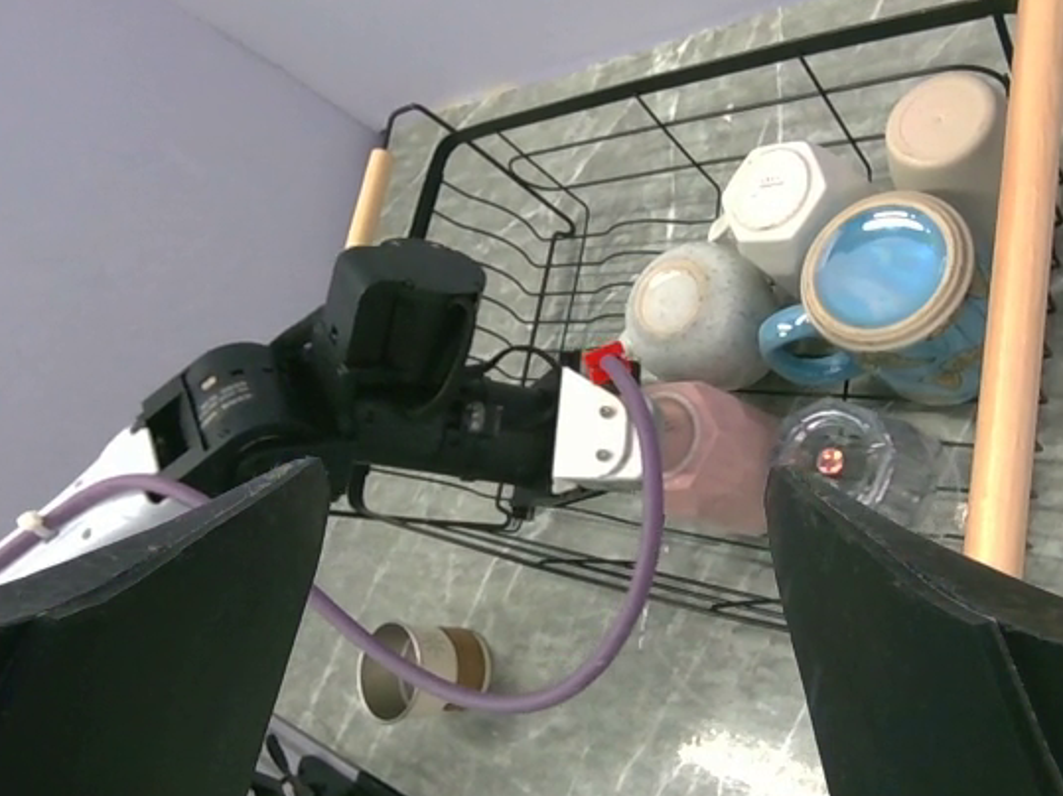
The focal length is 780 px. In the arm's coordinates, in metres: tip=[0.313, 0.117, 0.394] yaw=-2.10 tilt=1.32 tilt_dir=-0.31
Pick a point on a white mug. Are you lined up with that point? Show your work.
White mug: pixel (787, 186)
Where the gripper would land if lowered vertically: (1012, 611)
Gap right in the picture ~ -0.041 m
Gap up in the picture ~ 0.217 m
Picture right, in the arm's axes = (cos(yaw), sin(yaw)) = (cos(-2.10), sin(-2.10)) = (-0.505, -0.863)
Picture up, in the arm's axes = (-sin(yaw), cos(yaw)) = (0.863, -0.505)
Move = gap right * picture right + gap up * picture up = -0.041 * (-0.505, -0.863) + 0.217 * (0.863, -0.505) = (0.208, -0.074) m
Target = tip + move = (0.313, 0.117) + (0.208, -0.074) = (0.521, 0.043) m
Length of the move = sqrt(0.208**2 + (-0.074)**2) = 0.221 m
Lined up (within 0.02 m)? 0.221 >= 0.02, so no
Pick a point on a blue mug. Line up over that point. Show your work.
Blue mug: pixel (894, 278)
Where the gripper would land if lowered vertically: (1012, 611)
Gap right in the picture ~ 0.005 m, ignoring height (the point only appears left of the landing spot because of the viewpoint)
Gap up in the picture ~ 0.143 m
Picture right, in the arm's axes = (cos(yaw), sin(yaw)) = (cos(-2.10), sin(-2.10)) = (-0.505, -0.863)
Picture up, in the arm's axes = (-sin(yaw), cos(yaw)) = (0.863, -0.505)
Move = gap right * picture right + gap up * picture up = 0.005 * (-0.505, -0.863) + 0.143 * (0.863, -0.505) = (0.121, -0.077) m
Target = tip + move = (0.313, 0.117) + (0.121, -0.077) = (0.434, 0.040) m
Length of the move = sqrt(0.121**2 + (-0.077)**2) = 0.143 m
Lined up before moving (within 0.02 m)? 0.143 >= 0.02, so no
